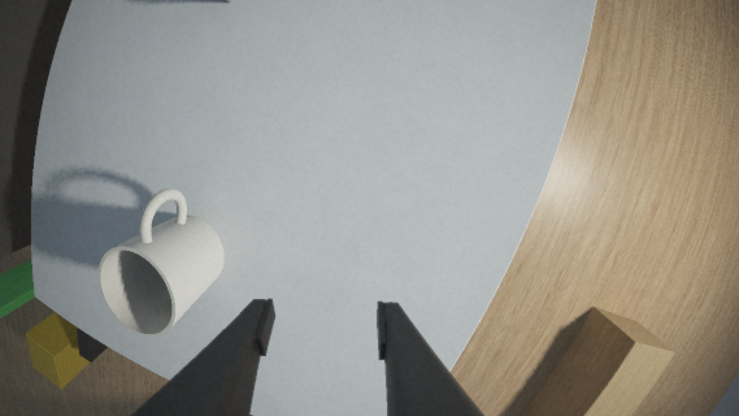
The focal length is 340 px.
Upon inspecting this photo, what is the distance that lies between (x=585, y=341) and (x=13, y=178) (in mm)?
2011

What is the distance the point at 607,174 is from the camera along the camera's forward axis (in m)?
1.199

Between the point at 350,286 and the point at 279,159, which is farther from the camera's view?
the point at 350,286

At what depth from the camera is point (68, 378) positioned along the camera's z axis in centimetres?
90.5

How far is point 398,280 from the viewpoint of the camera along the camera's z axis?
1.059 ft

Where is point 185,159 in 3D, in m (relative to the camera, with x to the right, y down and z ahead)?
(-0.179, -0.048, 0.291)

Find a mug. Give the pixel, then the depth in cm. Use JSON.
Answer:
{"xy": [175, 259], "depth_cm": 22.9}

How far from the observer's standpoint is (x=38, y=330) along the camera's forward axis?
0.854 m

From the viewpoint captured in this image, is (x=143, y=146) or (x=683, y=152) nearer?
(x=143, y=146)

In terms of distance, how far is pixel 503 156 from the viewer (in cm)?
30.0

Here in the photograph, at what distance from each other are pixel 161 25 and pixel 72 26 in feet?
0.494

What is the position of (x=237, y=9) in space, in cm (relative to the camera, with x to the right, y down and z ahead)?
(-12.3, -18.8, 26.3)

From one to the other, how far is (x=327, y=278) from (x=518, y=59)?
283 mm

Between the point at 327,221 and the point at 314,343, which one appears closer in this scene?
the point at 327,221

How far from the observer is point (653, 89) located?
3.673ft

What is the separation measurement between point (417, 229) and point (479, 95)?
13.8 centimetres

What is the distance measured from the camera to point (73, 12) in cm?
24.5

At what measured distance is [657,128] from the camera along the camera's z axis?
115.9cm
